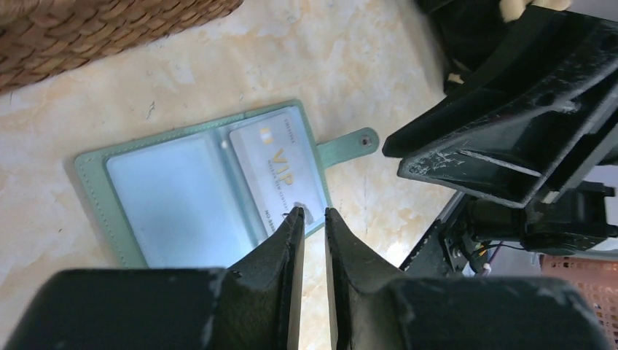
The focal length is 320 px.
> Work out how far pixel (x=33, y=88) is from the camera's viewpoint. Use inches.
About 5.6 in.
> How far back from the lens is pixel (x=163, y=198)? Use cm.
About 17.4 cm.
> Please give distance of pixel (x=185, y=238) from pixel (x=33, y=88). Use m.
About 0.101 m.
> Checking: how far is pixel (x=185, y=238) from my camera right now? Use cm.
About 18.0 cm.
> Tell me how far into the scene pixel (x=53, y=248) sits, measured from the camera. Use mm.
About 144 mm.
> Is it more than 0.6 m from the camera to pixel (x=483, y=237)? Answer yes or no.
No.
